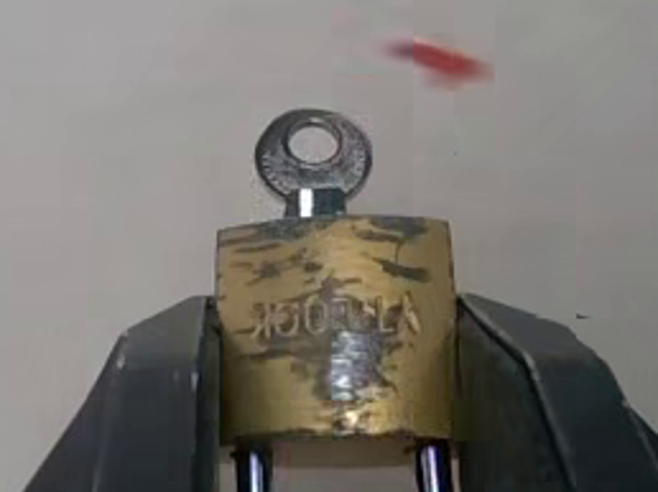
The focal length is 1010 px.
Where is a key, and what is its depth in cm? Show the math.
Position in the image: (309, 156)
Edges: (256, 163), (371, 163)
Span in pixels = 371 - 256 = 115 px
Physical span ≈ 1.3 cm
Depth = focal length × physical span / span in pixels = 1010 × 1.3 / 115 = 11.4 cm
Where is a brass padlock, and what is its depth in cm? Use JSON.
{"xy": [335, 337], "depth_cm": 9.1}
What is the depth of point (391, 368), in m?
0.091
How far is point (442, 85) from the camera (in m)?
0.147
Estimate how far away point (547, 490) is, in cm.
7.0
